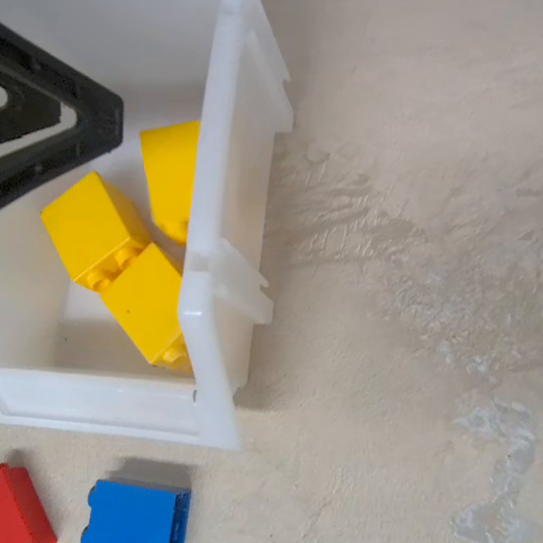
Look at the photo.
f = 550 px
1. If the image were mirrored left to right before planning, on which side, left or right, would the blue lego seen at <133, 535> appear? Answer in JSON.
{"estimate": "right"}
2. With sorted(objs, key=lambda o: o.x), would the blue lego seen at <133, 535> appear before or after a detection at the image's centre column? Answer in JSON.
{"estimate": "before"}
